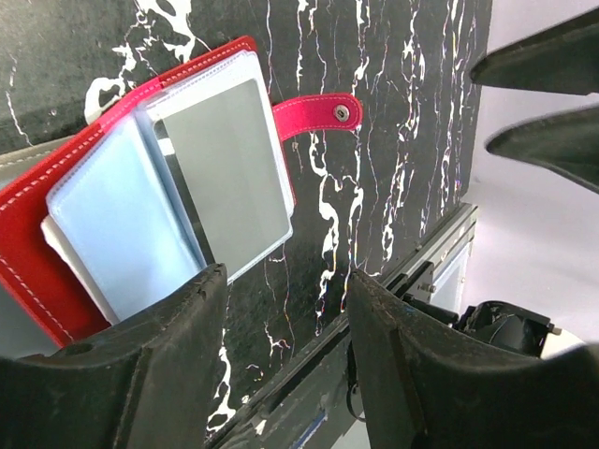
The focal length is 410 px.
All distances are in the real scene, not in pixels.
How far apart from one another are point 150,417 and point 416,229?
0.439m

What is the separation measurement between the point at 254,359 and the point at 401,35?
280 millimetres

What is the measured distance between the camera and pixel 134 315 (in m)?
0.095

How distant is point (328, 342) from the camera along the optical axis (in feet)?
1.169

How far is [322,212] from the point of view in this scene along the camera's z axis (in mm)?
299

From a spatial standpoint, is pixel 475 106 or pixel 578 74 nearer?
pixel 578 74

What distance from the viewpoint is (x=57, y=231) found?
0.351 ft

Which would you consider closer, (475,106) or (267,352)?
(267,352)

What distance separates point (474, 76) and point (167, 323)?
0.487 feet

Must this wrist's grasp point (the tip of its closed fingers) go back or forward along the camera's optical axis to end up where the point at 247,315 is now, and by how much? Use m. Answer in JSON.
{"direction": "forward", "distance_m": 0.105}

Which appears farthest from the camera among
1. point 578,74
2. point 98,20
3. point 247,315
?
point 247,315

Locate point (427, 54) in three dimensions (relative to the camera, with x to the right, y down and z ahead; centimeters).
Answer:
(12.1, -16.1, 38.6)

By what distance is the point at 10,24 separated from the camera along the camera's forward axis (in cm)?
12.5

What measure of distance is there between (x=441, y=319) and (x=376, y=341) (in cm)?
37.6

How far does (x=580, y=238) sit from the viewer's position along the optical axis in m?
0.586

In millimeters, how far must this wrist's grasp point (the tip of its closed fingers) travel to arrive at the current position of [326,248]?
166

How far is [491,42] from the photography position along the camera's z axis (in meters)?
0.542

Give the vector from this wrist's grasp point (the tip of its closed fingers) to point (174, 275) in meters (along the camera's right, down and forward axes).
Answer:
(-0.046, 0.002, 0.015)

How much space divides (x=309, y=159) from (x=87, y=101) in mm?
149

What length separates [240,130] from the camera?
0.603 feet

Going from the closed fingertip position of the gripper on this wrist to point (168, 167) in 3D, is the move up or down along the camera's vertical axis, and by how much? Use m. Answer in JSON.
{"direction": "up", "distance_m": 0.042}

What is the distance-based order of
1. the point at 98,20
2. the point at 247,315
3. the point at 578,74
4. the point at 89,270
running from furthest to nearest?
the point at 247,315 > the point at 578,74 > the point at 98,20 > the point at 89,270

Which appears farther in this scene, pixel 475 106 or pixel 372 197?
pixel 475 106

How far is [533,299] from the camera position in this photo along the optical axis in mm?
665

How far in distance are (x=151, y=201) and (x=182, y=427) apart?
8.8cm

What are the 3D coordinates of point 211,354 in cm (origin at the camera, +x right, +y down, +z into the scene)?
(-2.6, 3.8, 11.8)

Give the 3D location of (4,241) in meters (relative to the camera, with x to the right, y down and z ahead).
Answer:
(-0.076, 0.004, 0.102)
